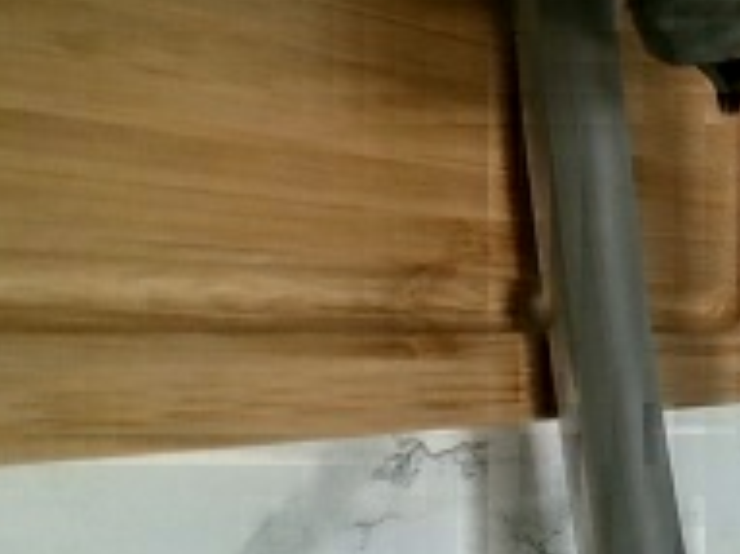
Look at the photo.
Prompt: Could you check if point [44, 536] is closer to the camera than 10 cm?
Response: Nope.

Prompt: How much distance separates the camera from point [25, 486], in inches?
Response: Estimated at 6.3 in.

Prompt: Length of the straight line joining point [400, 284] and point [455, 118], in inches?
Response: 1.2 in

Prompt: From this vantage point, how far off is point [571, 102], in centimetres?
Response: About 18.8 cm from the camera.

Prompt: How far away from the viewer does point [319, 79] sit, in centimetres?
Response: Its depth is about 17.4 cm.

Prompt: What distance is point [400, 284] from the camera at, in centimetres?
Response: The depth is 17.9 cm.

